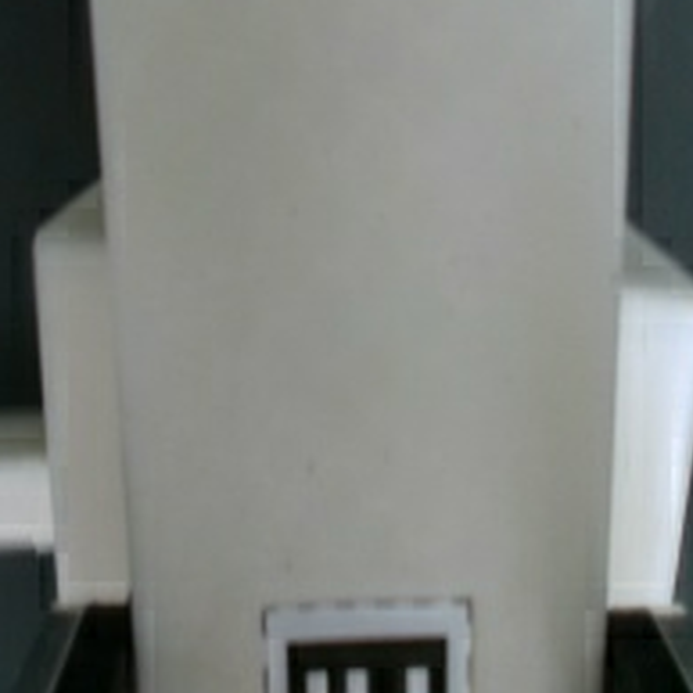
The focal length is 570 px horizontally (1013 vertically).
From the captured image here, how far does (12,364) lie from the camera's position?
250mm

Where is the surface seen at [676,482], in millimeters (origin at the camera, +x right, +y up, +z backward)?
(61, -14, -107)

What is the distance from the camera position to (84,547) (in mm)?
112

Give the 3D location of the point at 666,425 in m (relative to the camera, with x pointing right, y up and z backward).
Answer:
(0.058, -0.008, -0.105)

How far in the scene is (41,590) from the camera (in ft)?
0.88

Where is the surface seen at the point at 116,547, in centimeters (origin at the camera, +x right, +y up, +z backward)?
(-4.6, -2.2, -11.2)

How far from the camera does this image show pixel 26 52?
8.92 inches

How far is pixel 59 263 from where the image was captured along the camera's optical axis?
0.339ft

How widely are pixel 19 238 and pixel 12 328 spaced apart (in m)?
0.02

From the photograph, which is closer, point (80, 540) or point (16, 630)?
point (80, 540)

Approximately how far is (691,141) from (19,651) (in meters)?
0.33

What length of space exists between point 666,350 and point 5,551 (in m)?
0.28

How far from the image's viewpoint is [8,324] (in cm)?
24.7

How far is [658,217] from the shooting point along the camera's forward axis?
238 millimetres

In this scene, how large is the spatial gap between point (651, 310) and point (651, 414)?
0.01m

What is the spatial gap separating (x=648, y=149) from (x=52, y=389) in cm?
22.3

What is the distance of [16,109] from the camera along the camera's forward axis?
231 mm

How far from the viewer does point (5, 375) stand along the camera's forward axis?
25.1 centimetres

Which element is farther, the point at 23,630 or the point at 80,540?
the point at 23,630

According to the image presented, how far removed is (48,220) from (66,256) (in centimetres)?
15.6
